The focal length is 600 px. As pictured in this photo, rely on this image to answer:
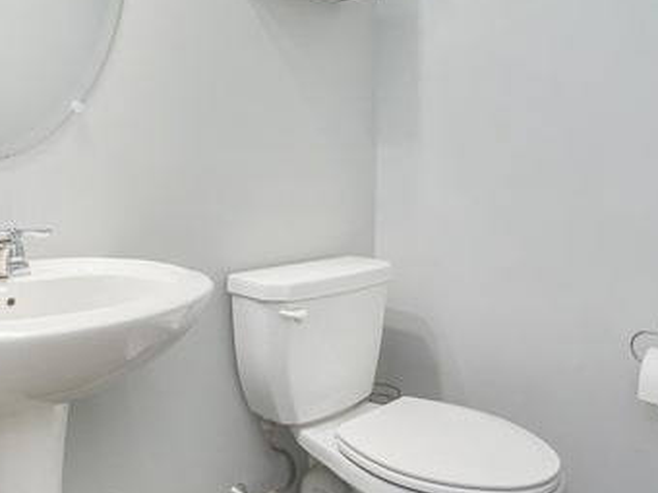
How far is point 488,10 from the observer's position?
5.37 feet

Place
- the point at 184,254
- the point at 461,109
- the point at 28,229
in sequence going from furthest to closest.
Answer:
the point at 461,109 → the point at 184,254 → the point at 28,229

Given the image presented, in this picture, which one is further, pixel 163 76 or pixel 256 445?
pixel 256 445

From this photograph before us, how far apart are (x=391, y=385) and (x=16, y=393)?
52.9 inches

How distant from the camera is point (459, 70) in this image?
1.71m

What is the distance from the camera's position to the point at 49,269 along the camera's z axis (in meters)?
1.11

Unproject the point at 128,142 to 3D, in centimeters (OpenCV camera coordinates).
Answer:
(-44, -23, 131)

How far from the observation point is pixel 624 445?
1.52 meters

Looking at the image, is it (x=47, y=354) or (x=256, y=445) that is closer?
(x=47, y=354)

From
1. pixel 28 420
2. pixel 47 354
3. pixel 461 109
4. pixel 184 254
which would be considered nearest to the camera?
pixel 47 354

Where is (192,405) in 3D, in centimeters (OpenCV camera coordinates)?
(-32, 37, 149)

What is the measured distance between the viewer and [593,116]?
148cm

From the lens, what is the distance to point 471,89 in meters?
1.69

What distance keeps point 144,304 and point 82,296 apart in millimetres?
299

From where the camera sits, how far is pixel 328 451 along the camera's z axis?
1.41m

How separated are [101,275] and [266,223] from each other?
568 mm

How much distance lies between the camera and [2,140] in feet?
3.73

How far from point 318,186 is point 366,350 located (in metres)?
0.49

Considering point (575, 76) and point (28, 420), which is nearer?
point (28, 420)

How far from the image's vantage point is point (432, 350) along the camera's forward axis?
73.5 inches

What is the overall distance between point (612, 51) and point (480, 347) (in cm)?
87

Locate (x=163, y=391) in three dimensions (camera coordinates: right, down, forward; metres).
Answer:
(-0.38, 0.32, 1.42)

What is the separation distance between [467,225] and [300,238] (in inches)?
19.0
